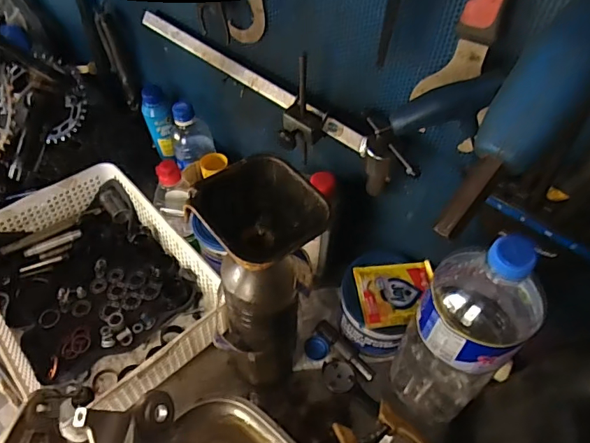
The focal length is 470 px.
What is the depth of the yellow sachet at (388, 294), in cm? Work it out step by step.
Edge pixels: (352, 273), (433, 273)
Real size: about 9.7 cm
Size in the image = 433 - 352 = 81 px
Depth = focal length * real size / size in the image = 470 * 9.7 / 81 = 56.3 cm
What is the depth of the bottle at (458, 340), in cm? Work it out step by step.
Edge pixels: (533, 242), (396, 397)
Real size: about 20.3 cm
Size in the image = sqrt((533 - 396)^2 + (397 - 242)^2) = 207 px
Depth = focal length * real size / size in the image = 470 * 20.3 / 207 = 46.1 cm
